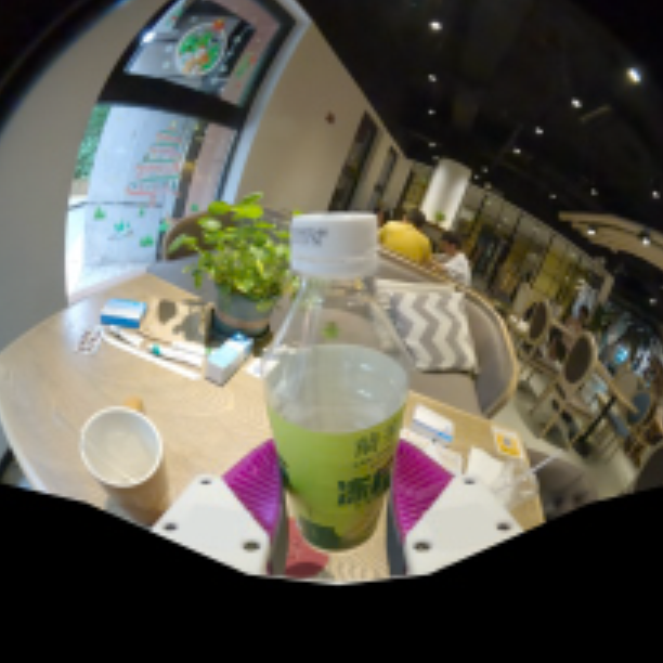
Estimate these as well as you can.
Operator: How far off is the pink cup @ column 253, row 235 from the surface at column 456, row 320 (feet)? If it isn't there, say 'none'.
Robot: none
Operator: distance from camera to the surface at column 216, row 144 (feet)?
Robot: That's 4.5 feet.
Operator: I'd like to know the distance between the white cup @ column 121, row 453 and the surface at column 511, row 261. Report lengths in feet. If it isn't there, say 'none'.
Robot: Roughly 22.3 feet in a straight line.
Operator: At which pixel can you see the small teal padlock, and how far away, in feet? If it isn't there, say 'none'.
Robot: none
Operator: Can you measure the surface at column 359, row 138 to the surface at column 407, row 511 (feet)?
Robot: Straight line: 14.2 feet.
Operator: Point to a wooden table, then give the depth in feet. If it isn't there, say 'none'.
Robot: column 203, row 404, 1.4 feet
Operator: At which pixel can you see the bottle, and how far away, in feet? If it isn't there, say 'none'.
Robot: column 336, row 404, 0.3 feet
